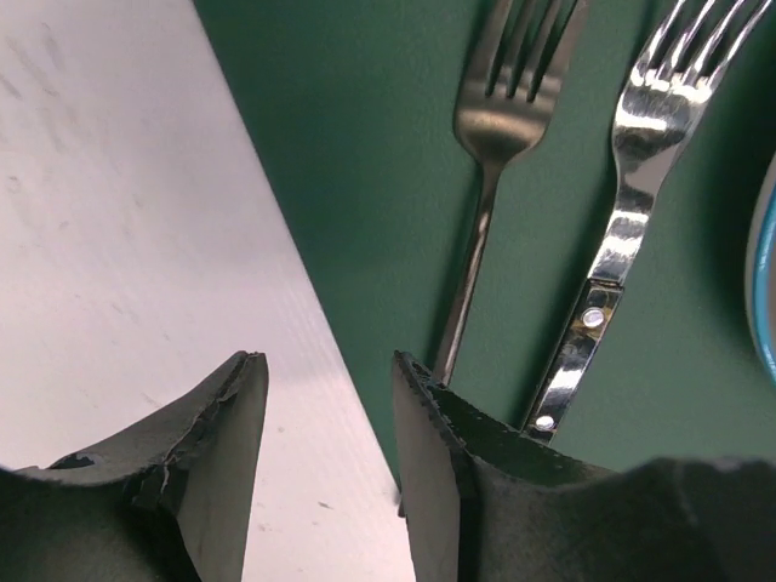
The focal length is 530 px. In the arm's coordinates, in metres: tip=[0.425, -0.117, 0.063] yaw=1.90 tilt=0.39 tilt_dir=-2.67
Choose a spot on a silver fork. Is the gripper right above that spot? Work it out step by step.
Silver fork: at (673, 81)
Going straight down, the gripper lands at: (335, 291)
Offset right in the image ≈ 0.094 m
Offset up in the image ≈ 0.070 m
Image right, in the arm's axes = (cos(yaw), sin(yaw)) = (cos(1.90), sin(1.90)) = (-0.323, 0.946)
Image up, in the arm's axes = (-sin(yaw), cos(yaw)) = (-0.946, -0.323)
Move = offset right × image right + offset up × image up = 0.094 × (-0.323, 0.946) + 0.070 × (-0.946, -0.323) = (-0.097, 0.066) m
New position = tip + move = (0.425, -0.117) + (-0.097, 0.066) = (0.328, -0.051) m
Distance to move = √((-0.097)² + 0.066²) = 0.117 m
Lined up (within 0.02 m)? 0.117 ≥ 0.02, so no
